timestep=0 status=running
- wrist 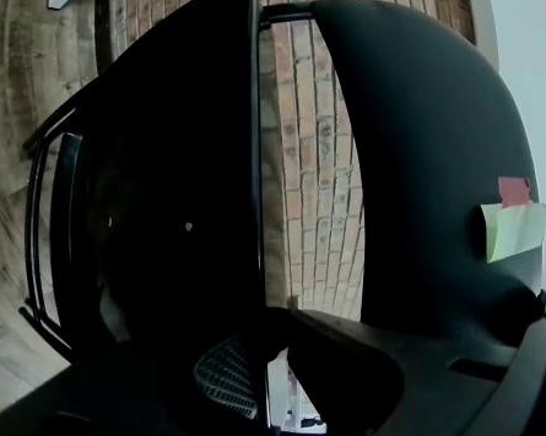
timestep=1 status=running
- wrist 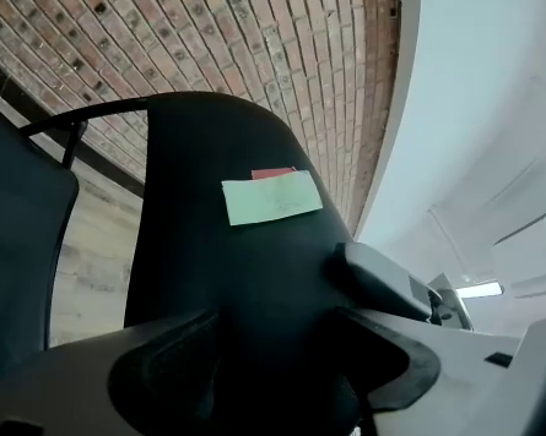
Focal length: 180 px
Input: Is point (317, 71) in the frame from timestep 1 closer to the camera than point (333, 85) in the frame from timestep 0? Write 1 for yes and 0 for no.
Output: 0
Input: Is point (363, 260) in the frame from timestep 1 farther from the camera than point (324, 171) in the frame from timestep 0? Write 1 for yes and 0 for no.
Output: 0
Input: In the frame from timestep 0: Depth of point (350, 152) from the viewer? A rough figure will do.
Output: Approx. 564 mm.
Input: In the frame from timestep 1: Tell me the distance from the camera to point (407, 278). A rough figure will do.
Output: Approx. 106 mm.
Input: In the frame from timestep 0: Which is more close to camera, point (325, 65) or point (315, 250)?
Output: Point (325, 65).
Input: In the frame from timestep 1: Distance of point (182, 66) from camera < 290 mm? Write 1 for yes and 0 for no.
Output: 0
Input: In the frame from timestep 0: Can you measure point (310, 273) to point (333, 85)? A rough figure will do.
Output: Approx. 754 mm.
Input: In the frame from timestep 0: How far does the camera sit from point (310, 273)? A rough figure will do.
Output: Approx. 836 mm.
